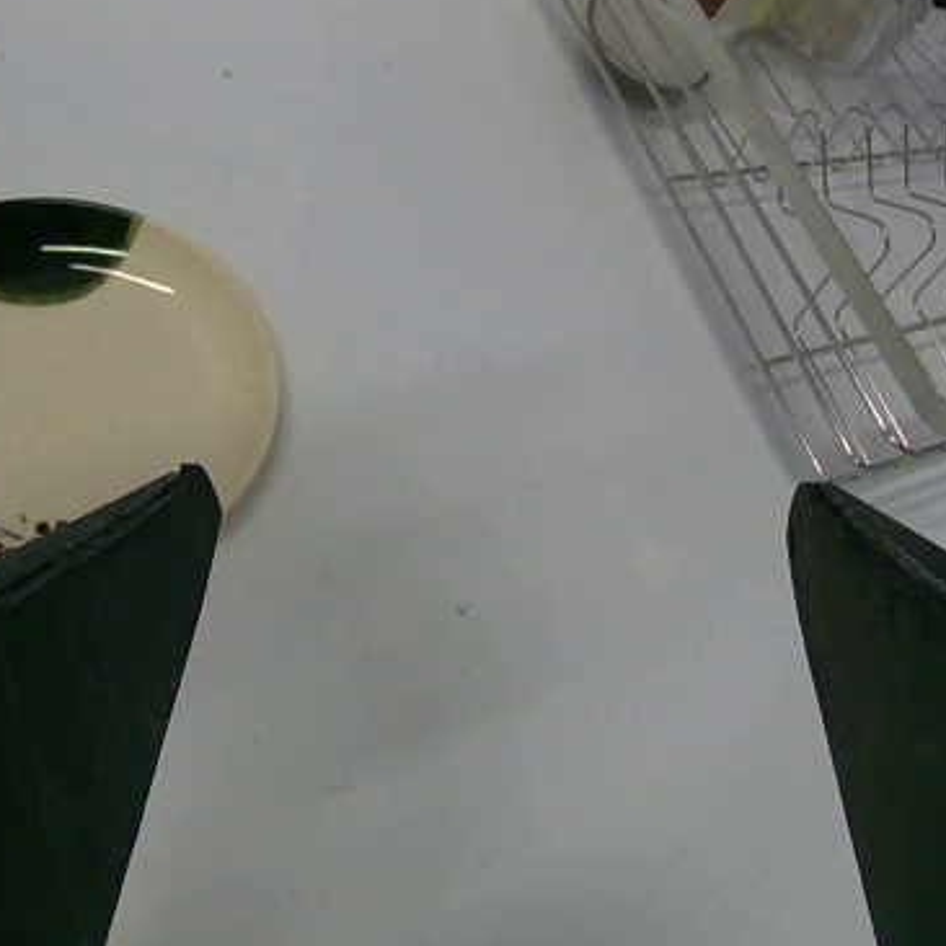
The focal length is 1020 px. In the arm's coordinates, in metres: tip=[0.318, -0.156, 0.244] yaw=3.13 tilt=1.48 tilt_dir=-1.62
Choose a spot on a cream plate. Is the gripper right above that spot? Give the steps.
Cream plate: pixel (29, 357)
Where the gripper would land: (259, 794)
Gap right in the image ≈ -0.108 m
Gap up in the image ≈ 0.140 m
Image right, in the arm's axes = (cos(yaw), sin(yaw)) = (cos(3.13), sin(3.13)) = (-1.000, 0.012)
Image up, in the arm's axes = (-sin(yaw), cos(yaw)) = (-0.012, -1.000)
Move = gap right · image right + gap up · image up = -0.108 · (-1.000, 0.012) + 0.140 · (-0.012, -1.000) = (0.106, -0.141) m
New position = tip + move = (0.318, -0.156) + (0.106, -0.141) = (0.424, -0.297) m
Length of the move = √(0.106² + (-0.141)²) = 0.176 m
Lined up (within 0.02 m)? 0.176 ≥ 0.02, so no
